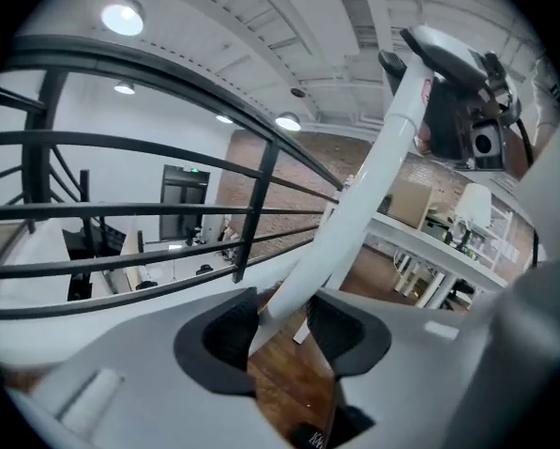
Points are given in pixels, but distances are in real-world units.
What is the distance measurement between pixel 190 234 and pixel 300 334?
19.422 feet

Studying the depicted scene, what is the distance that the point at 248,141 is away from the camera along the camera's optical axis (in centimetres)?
496.4

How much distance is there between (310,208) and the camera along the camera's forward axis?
3869mm

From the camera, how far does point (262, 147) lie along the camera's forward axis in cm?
460.3

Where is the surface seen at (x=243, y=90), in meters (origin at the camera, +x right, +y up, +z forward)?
(-1.054, 3.856, 3.074)

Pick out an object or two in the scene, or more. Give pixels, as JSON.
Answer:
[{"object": "long white handle", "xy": [354, 209]}]

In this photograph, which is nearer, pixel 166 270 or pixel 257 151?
pixel 166 270

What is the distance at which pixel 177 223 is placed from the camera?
16.845 ft

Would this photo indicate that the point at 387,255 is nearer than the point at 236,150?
Yes

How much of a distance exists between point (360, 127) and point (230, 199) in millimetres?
5105

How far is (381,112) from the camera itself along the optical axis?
2.201m

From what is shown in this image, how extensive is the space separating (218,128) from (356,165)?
202.44 inches

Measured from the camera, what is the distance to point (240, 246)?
0.758 metres

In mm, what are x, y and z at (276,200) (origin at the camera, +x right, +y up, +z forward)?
(-118, 756, 4413)

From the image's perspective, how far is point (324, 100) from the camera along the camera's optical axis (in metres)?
2.710

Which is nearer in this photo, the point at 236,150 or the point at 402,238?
the point at 402,238

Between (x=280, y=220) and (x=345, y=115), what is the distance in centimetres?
355.6

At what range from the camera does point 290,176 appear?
4074 millimetres
